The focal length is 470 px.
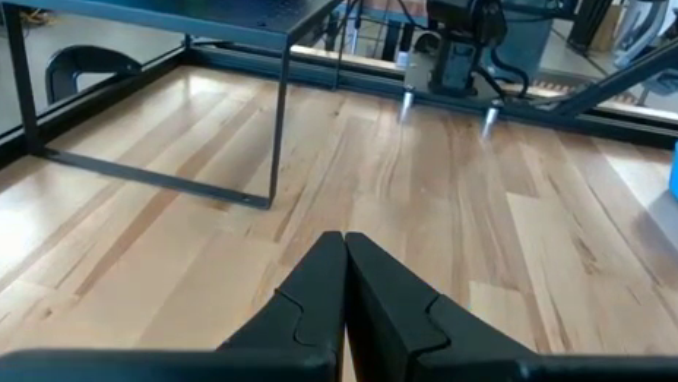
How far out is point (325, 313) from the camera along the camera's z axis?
6.7 cm

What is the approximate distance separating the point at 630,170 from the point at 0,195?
60.9 centimetres

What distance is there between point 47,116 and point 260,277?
0.890 ft

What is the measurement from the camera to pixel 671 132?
2.006ft

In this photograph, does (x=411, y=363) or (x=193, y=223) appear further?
(x=193, y=223)

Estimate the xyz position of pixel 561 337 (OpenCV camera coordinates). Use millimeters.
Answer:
(135, 89, 299)

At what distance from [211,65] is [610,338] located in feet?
1.819

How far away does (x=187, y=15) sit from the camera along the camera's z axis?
1.021 feet

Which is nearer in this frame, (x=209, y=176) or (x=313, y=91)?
(x=209, y=176)

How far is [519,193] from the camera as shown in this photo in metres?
0.455

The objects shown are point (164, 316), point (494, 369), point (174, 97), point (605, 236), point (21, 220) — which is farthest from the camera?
point (174, 97)

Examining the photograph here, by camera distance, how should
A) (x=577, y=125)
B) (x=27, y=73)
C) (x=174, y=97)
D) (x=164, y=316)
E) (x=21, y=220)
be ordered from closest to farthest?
(x=164, y=316), (x=21, y=220), (x=27, y=73), (x=174, y=97), (x=577, y=125)

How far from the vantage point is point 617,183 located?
0.506m

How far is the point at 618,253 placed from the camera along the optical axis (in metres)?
0.390

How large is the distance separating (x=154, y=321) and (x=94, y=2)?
0.222m

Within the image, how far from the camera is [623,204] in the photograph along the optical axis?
46.8 cm

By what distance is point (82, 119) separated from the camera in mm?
447

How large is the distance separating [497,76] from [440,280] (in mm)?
423

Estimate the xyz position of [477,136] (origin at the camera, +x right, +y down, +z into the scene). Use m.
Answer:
(0.159, -0.063, 0.560)

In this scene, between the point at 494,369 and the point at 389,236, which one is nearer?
the point at 494,369

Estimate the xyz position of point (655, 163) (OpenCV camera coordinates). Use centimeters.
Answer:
(36.6, -3.3, 56.9)

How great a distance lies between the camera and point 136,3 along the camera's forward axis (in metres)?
0.323

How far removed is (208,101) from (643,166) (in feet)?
1.646
